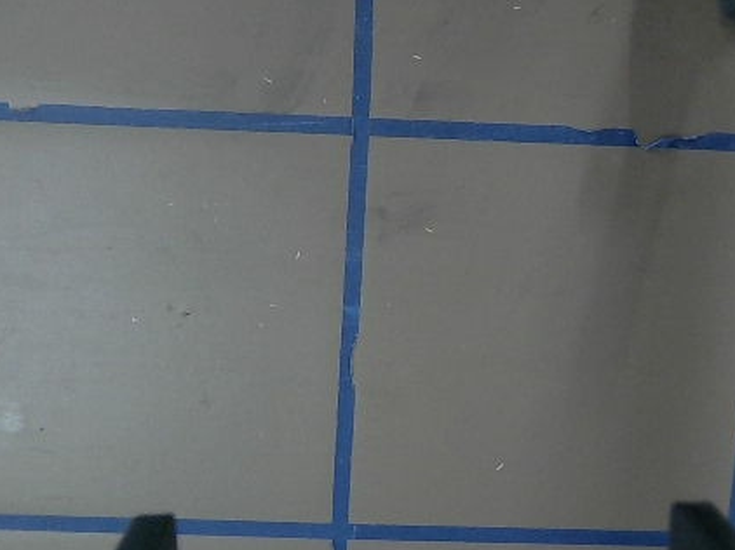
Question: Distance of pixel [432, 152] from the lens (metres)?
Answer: 0.443 metres

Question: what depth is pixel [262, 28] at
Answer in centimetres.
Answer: 42.5 centimetres

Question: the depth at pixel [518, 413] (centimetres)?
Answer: 47.8 centimetres

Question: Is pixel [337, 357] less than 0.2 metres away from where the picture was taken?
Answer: no

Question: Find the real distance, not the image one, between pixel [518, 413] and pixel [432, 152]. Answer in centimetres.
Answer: 16.1 centimetres

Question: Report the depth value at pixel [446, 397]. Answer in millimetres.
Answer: 474 millimetres

